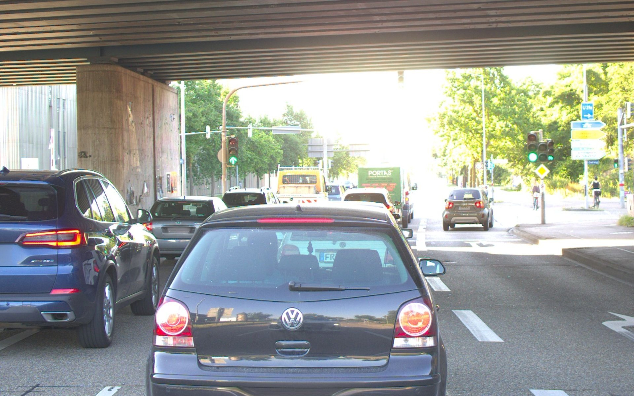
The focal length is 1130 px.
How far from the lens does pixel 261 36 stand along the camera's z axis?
87.3 ft

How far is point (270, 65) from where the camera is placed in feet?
110

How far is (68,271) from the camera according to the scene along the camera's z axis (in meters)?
9.96

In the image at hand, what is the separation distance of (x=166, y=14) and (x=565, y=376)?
1518 cm

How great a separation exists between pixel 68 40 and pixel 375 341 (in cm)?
2266

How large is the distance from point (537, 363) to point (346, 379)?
16.7 ft

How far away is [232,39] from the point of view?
2716 centimetres

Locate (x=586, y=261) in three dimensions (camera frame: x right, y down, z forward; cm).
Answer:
(584, 145, 2437)

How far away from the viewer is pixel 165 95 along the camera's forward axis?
34295 mm

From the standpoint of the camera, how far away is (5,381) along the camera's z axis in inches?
361

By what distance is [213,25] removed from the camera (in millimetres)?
24812

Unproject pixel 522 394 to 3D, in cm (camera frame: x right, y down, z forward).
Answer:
(158, 152, 863)

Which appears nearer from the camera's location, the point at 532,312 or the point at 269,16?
the point at 532,312

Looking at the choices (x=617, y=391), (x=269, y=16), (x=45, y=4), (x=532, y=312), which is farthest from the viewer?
(x=269, y=16)

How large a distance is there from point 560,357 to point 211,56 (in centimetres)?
2137

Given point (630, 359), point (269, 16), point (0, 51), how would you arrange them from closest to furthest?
point (630, 359)
point (269, 16)
point (0, 51)

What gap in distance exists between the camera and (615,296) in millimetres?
16772

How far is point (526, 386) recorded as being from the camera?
9.04 meters

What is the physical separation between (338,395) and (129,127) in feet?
82.6

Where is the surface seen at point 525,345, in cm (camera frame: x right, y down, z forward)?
(215, 153, 1153)

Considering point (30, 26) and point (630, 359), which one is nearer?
point (630, 359)

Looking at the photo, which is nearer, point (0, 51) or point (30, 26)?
point (30, 26)

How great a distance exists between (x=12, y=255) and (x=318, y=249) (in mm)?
4904
